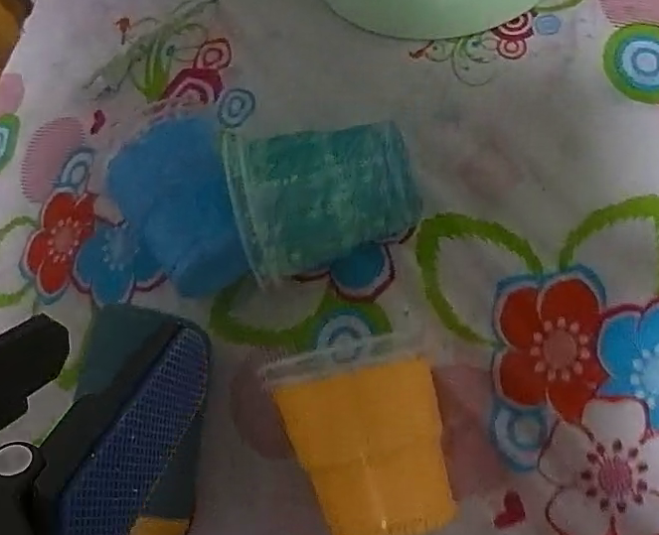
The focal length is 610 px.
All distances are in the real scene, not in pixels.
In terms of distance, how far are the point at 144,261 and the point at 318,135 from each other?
0.14 meters

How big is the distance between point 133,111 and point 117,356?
18.5 centimetres

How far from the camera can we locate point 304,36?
1.213 feet

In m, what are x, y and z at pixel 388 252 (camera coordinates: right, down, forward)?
(0.029, -0.007, 0.308)

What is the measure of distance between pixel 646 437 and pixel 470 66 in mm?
222

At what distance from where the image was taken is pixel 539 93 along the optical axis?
311 millimetres

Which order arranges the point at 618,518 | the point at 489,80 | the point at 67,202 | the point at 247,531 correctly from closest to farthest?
the point at 618,518, the point at 247,531, the point at 489,80, the point at 67,202

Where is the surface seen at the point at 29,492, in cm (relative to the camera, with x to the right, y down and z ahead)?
(-4.3, 3.3, 7.5)

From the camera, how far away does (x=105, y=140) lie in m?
0.39

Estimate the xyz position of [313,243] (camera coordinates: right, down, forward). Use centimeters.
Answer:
(-0.7, -1.0, 27.1)

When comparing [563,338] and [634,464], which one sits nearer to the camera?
[634,464]

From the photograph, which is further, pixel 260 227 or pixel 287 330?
pixel 287 330

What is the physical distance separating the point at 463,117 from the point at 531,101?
0.04 m

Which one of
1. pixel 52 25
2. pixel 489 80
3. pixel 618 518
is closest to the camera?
pixel 618 518

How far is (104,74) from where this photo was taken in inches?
16.06

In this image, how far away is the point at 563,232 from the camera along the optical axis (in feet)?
0.94

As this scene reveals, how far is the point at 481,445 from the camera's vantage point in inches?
10.57

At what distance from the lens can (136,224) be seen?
11.80 inches

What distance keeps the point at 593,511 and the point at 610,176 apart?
0.17 meters

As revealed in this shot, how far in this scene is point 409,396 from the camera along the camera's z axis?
232 millimetres

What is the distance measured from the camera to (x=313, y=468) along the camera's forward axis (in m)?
0.24

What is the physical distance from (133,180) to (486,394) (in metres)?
0.20

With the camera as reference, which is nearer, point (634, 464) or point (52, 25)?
point (634, 464)
